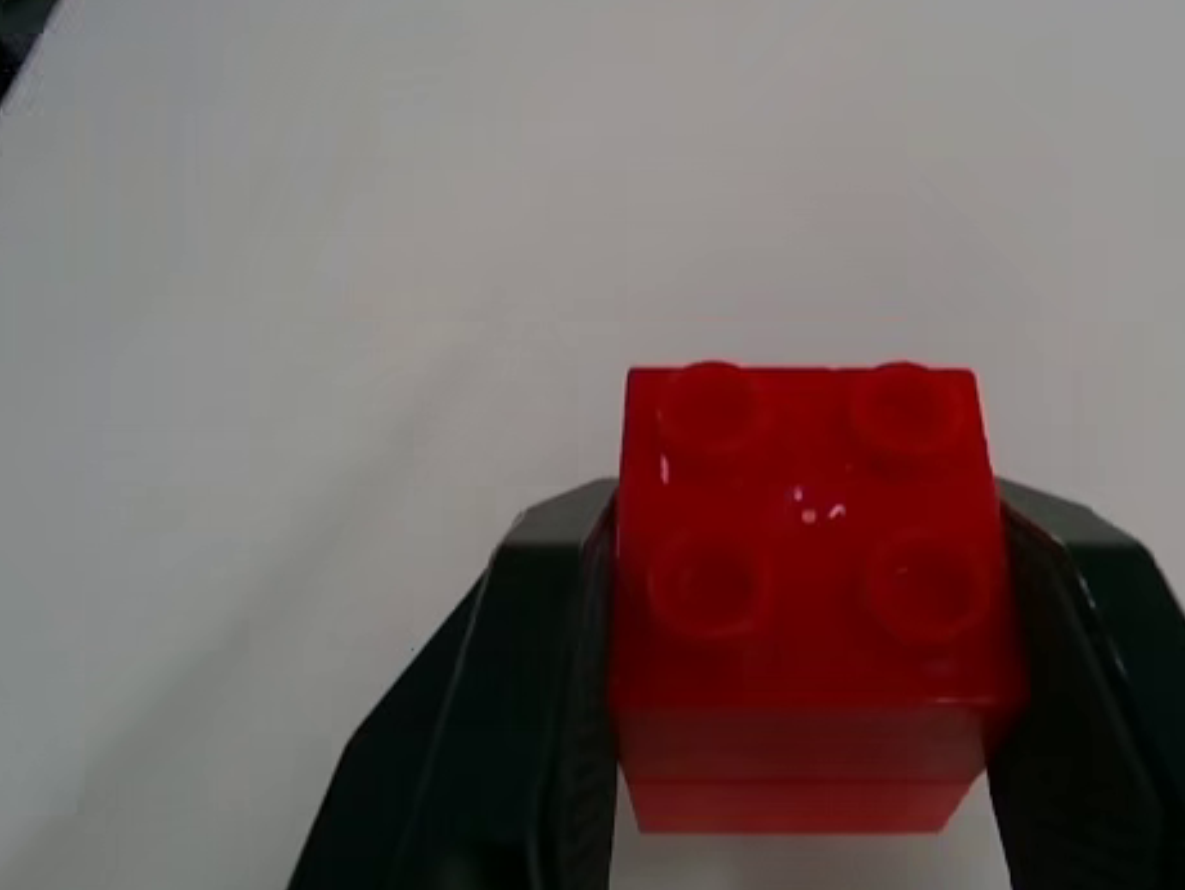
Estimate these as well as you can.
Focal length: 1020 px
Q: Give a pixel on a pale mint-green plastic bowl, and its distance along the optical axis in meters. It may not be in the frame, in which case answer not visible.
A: not visible
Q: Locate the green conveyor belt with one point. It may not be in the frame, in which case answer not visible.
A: not visible
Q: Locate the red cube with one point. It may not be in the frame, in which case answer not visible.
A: x=810, y=587
